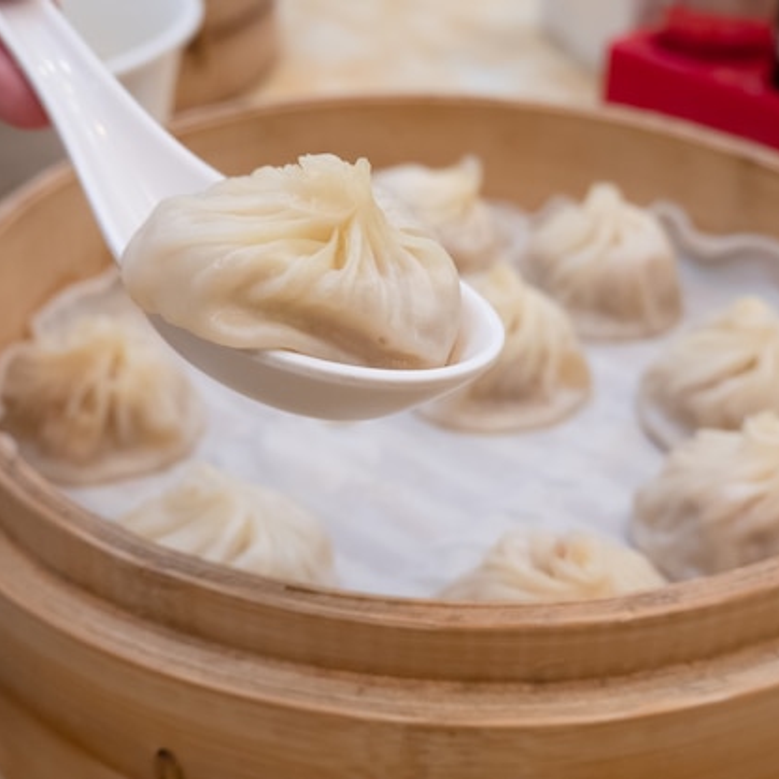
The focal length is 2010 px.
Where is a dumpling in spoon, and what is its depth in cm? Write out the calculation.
Pixel: (299, 268)
Edge pixels: (131, 241), (456, 294)
Size in pixels = √((456 - 131)² + (294 - 241)²) = 329 px
Real size ≈ 5.7 cm
Distance = focal length · real size / size in pixels = 2010 · 5.7 / 329 = 34.8 cm
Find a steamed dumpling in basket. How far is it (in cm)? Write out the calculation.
Pixel: (555, 570)
Edge pixels: (441, 593), (652, 566)
Size in pixels = √((652 - 441)² + (593 - 566)²) = 213 px
Real size ≈ 4.2 cm
Distance = focal length · real size / size in pixels = 2010 · 4.2 / 213 = 39.6 cm
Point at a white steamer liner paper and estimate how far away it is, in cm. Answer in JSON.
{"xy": [566, 466], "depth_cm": 46.0}
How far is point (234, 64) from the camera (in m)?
0.649
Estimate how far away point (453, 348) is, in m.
0.354
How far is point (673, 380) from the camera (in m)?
0.472
